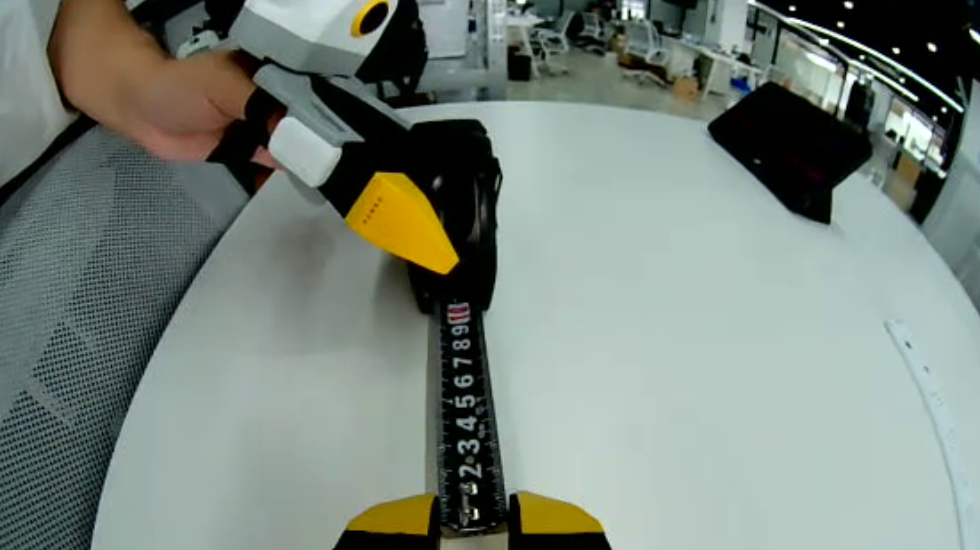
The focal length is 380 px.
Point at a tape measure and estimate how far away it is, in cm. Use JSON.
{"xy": [467, 454], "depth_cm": 12.2}
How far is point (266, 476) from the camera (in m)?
0.13
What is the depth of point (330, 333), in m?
0.19
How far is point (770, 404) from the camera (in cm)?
15.0
